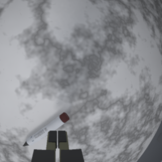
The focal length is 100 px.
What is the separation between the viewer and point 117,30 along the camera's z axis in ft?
0.444

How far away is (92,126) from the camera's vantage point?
14.6cm

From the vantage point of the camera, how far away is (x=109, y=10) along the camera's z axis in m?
0.128

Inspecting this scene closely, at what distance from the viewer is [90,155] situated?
6.24 inches

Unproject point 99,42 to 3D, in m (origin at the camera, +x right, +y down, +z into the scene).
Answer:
(0.027, -0.051, 0.130)

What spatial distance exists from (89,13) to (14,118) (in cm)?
18.2

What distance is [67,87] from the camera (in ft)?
0.412

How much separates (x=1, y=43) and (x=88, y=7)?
0.127 metres

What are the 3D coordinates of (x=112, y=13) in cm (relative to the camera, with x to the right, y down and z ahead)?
(5.6, -10.4, 13.0)

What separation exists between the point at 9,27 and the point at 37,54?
5.5 cm

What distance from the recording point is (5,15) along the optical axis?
8.8cm

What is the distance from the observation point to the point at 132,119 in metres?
0.171

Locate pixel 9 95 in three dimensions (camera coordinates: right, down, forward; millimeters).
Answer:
(-91, 17, 105)

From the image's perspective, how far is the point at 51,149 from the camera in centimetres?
7.4

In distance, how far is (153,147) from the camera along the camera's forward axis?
1.427 m

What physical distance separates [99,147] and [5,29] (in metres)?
0.243
